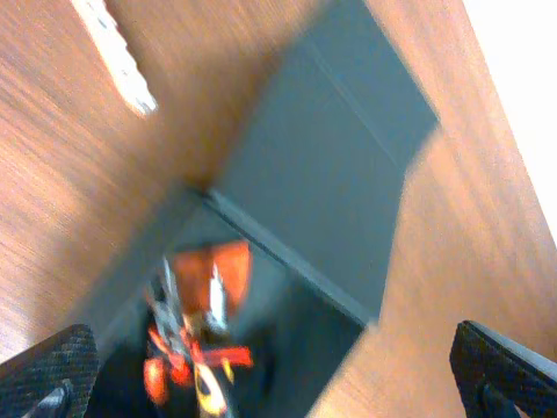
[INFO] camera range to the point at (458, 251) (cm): 51.5
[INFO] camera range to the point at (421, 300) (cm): 49.7
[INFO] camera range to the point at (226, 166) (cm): 25.8
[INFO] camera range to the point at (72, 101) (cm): 26.5
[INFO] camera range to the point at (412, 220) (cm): 45.8
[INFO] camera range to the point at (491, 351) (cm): 7.9
